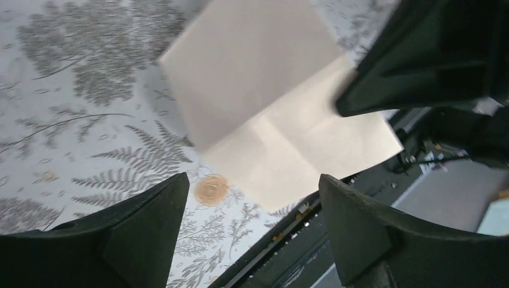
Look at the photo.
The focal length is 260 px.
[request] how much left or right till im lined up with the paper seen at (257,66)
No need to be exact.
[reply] right: 3mm
